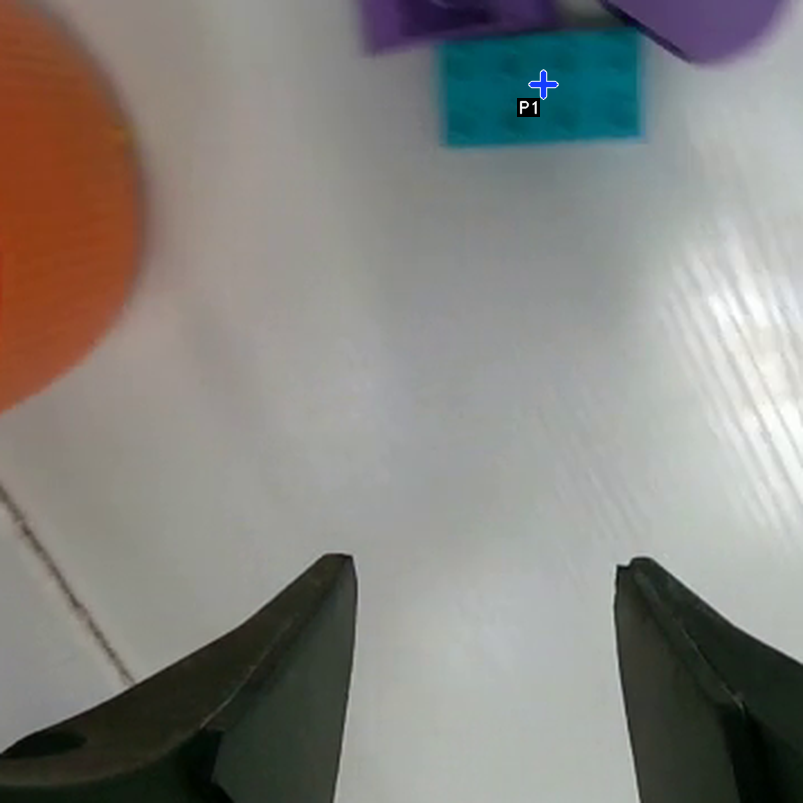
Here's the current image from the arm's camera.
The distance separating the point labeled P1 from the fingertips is 18cm.
